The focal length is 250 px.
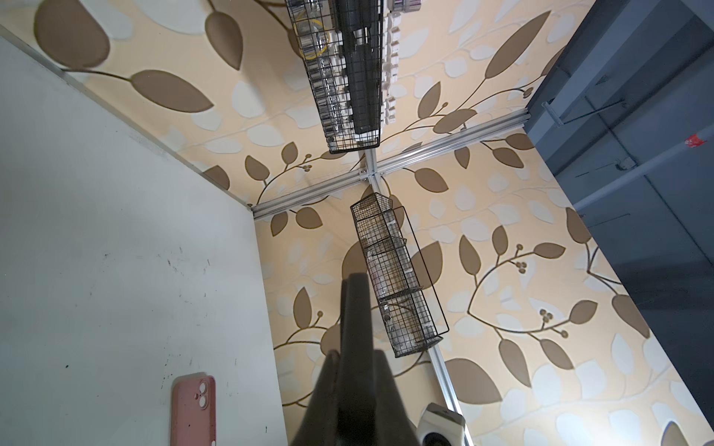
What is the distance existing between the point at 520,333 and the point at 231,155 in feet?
2.79

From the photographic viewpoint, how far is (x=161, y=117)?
0.47 m

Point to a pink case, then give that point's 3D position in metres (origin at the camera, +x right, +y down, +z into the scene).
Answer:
(193,409), at (-0.245, 0.262, 0.374)

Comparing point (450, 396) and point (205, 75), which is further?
point (450, 396)

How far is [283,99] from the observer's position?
0.51m

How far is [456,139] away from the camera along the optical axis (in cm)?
82.4

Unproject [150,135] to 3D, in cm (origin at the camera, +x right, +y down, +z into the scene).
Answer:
(-40.2, -16.1, 48.5)

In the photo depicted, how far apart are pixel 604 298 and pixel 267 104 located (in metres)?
0.95

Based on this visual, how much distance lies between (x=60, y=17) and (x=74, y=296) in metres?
0.32

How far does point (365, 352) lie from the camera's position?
78 mm

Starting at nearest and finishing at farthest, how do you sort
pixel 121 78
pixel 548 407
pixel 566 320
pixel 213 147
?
pixel 121 78 < pixel 213 147 < pixel 548 407 < pixel 566 320

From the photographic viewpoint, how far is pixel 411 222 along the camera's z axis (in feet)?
2.56

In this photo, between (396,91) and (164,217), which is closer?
(164,217)

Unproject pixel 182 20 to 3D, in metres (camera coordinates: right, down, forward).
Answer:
(-0.246, -0.269, 0.352)

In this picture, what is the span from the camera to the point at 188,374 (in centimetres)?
38.6

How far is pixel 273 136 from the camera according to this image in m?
0.59

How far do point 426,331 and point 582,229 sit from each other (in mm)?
534

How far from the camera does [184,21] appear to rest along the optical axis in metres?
0.35
